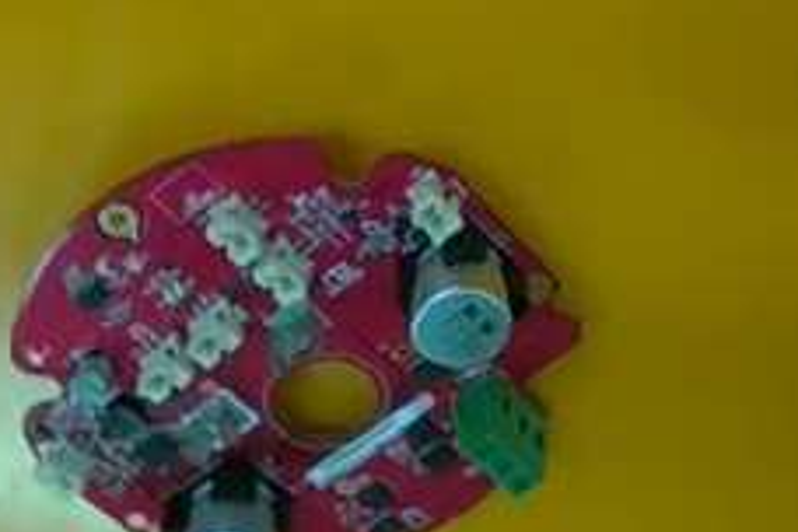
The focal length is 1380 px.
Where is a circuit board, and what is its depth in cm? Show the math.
Position in the image: (169, 327)
Endpoints: (20, 316), (530, 377)
Size in pixels = sqrt((530 - 20)^2 + (377 - 316)^2) = 514 px
Real size: about 8.7 cm
Distance from the camera = focal length * real size / size in pixels = 1380 * 8.7 / 514 = 23.4 cm
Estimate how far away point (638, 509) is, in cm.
26.0
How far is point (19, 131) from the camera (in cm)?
22.8
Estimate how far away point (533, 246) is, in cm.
24.0
